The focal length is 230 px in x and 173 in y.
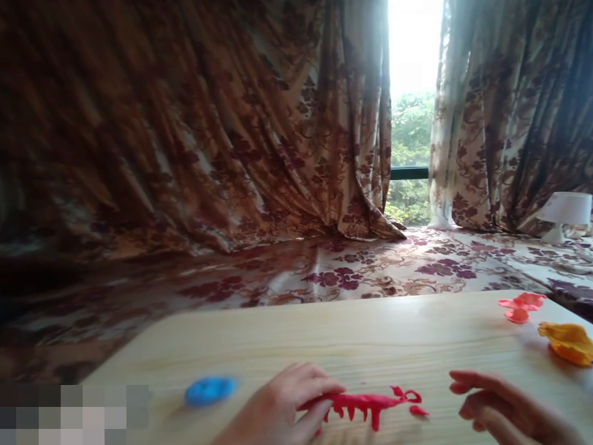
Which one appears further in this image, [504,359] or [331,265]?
[331,265]

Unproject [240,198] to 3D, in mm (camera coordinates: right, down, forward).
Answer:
(-303, -177, 1483)

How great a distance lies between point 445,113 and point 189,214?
160.1 cm

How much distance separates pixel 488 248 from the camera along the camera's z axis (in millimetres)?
935

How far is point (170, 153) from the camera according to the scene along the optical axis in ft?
4.60

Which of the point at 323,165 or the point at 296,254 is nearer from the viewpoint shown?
the point at 296,254

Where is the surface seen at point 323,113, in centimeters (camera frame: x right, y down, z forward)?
(15.2, -76.3, 128.2)

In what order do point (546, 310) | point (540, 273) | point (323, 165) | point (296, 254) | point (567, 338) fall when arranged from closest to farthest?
point (567, 338) < point (546, 310) < point (540, 273) < point (296, 254) < point (323, 165)

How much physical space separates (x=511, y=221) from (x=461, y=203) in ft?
1.27

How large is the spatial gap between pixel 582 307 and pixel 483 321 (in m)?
0.52

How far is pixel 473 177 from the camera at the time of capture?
1.17 metres

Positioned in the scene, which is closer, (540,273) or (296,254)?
(540,273)

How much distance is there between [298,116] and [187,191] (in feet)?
2.55

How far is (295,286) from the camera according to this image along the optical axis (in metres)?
0.87

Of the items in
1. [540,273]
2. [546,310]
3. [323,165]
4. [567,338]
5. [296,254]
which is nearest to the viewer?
[567,338]

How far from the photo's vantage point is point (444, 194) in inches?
53.10

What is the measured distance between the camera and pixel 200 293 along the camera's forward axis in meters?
0.92

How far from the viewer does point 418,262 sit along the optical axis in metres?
0.92

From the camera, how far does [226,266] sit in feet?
3.80

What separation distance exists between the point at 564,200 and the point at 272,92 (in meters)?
1.55

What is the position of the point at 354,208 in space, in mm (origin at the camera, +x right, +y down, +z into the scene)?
(336, -107, 1325)

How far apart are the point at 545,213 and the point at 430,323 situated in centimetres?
111.8

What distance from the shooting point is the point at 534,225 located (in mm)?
1043
